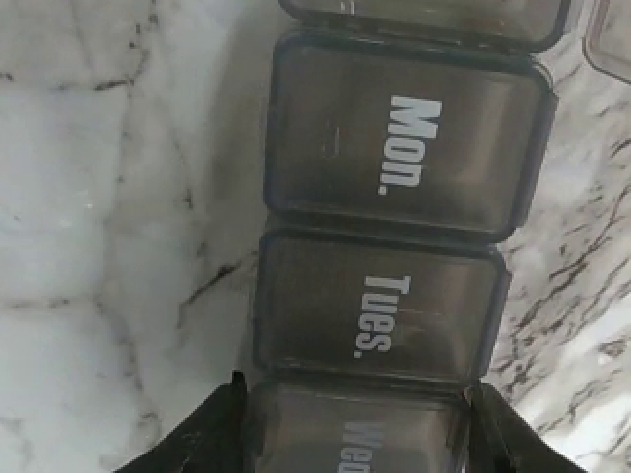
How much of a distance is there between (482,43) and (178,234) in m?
0.06

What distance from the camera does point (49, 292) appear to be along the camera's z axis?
0.463 feet

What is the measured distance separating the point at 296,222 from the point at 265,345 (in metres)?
0.02

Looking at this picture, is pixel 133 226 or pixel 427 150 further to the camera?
pixel 133 226

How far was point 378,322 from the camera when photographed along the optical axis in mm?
124

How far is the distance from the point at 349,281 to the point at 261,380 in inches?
0.94

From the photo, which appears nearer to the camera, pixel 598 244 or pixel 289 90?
pixel 289 90

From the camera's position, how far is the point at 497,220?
118 mm

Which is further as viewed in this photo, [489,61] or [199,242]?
[199,242]

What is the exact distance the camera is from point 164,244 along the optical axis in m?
0.14

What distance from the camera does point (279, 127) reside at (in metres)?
0.12

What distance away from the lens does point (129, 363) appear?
15.1cm

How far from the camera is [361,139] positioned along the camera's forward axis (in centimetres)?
11.3

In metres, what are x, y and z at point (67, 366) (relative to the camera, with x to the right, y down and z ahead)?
(-0.047, 0.025, 0.149)

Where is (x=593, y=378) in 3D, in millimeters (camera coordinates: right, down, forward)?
(64, 32, 168)

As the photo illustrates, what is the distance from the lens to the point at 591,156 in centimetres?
14.1

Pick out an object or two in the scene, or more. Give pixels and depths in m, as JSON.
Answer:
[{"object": "dark-grey pill organizer", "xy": [394, 162], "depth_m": 0.114}]
